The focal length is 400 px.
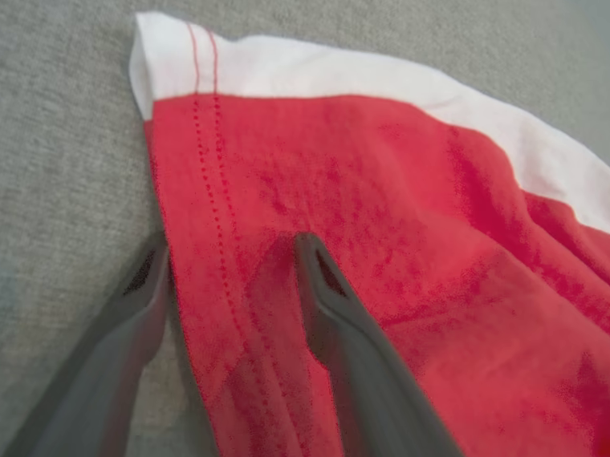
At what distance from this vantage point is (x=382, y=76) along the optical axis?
0.134 meters

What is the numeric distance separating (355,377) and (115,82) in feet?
0.265

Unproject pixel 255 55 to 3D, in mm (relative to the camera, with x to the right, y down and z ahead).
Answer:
(-13, -47, 106)

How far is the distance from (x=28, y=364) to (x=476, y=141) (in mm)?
155

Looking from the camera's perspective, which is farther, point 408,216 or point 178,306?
point 408,216

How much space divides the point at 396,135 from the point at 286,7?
5.3 cm

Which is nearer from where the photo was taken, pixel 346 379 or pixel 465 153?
pixel 346 379

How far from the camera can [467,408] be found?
0.135 meters

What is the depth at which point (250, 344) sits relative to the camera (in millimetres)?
95

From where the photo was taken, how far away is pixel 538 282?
153mm

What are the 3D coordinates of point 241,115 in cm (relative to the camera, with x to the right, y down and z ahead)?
(-1.6, -3.0, 10.2)

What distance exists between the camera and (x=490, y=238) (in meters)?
0.155

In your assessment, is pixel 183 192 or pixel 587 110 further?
pixel 587 110

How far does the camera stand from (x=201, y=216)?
9.3 cm

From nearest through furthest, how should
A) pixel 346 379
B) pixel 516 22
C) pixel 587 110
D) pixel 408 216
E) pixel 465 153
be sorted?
pixel 346 379
pixel 408 216
pixel 465 153
pixel 516 22
pixel 587 110

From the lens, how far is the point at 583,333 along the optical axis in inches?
6.37

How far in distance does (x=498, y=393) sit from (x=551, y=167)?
0.322 feet

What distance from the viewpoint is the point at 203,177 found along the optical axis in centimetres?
9.4

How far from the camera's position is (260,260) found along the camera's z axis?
0.329 feet

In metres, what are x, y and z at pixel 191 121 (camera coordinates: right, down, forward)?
(-0.028, -0.027, 0.094)

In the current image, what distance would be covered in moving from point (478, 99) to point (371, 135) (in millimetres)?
66

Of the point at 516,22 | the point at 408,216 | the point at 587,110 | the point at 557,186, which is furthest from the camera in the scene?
the point at 587,110
